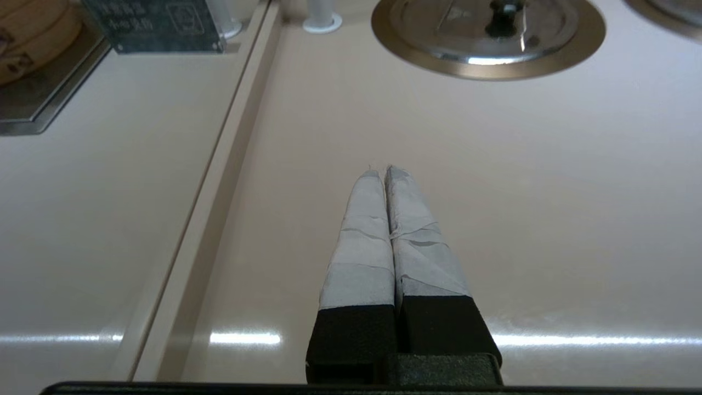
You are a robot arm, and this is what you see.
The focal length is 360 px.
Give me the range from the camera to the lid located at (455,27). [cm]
46.3 cm.
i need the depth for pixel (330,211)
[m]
0.299 m.
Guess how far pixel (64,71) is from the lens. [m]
0.467 m.
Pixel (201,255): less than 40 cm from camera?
Yes.
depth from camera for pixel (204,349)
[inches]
9.3 in.
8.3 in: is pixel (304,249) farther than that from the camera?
Yes.
